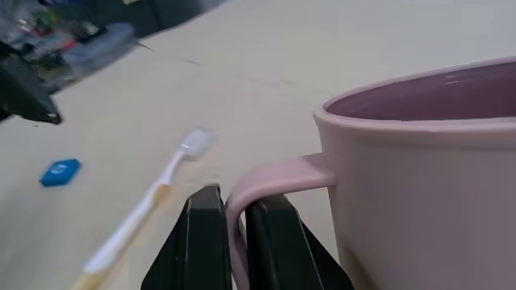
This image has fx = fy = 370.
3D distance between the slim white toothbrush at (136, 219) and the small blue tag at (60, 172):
13 centimeters
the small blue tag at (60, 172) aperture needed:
4 centimeters
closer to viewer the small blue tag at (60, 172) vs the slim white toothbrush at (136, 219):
the slim white toothbrush
